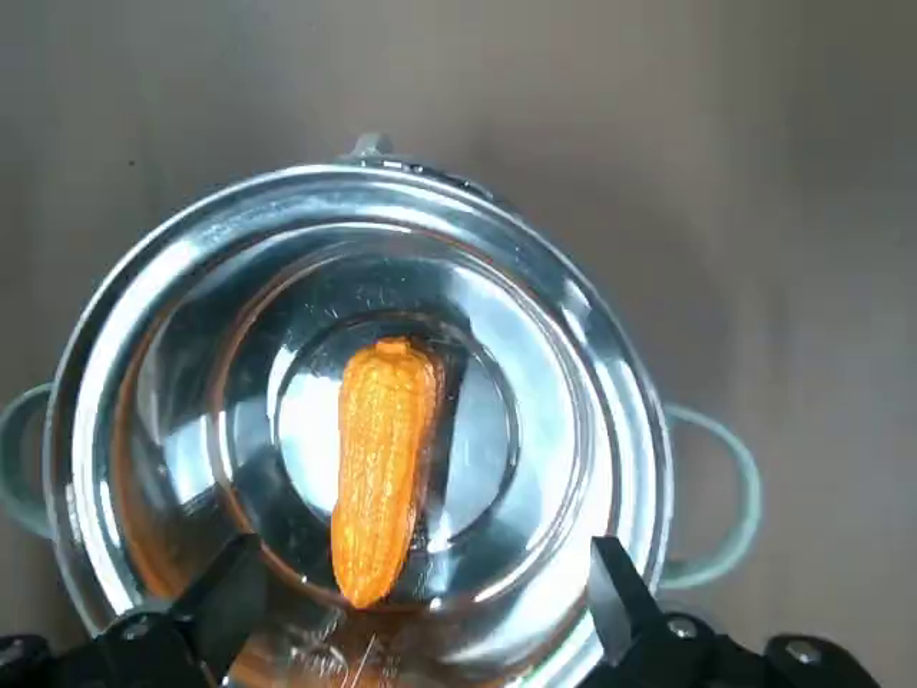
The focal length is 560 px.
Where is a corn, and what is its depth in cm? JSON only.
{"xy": [393, 383], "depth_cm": 24.8}
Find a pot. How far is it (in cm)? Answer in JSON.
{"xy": [189, 404], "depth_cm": 27.6}
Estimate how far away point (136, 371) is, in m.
0.24
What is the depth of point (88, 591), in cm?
22.7
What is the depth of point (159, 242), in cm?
20.9
